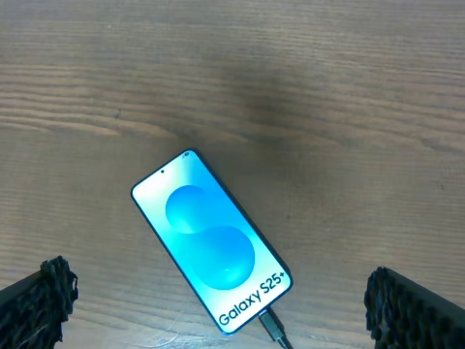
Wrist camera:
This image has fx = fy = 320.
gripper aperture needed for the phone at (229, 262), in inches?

3.0 in.

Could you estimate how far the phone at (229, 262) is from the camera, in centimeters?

27.0 cm.

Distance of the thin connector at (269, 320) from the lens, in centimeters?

26.2 cm.

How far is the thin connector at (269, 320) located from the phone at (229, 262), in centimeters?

5.8 cm.

